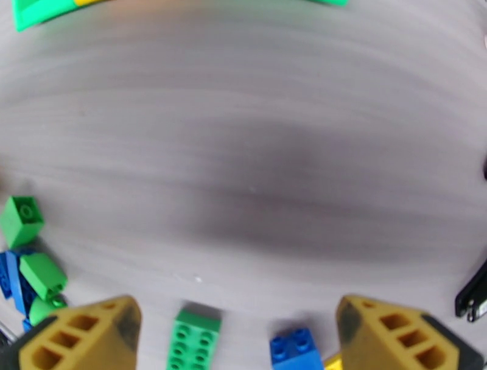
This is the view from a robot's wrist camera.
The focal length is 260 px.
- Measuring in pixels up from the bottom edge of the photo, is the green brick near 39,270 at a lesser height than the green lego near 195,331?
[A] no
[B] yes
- A
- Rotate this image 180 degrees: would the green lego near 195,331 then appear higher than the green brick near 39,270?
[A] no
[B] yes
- B
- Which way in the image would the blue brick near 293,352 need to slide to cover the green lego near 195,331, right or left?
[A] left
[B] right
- A
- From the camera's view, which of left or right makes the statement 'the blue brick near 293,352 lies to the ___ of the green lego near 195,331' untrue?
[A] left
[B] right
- A
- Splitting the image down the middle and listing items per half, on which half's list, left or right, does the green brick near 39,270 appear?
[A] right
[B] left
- B
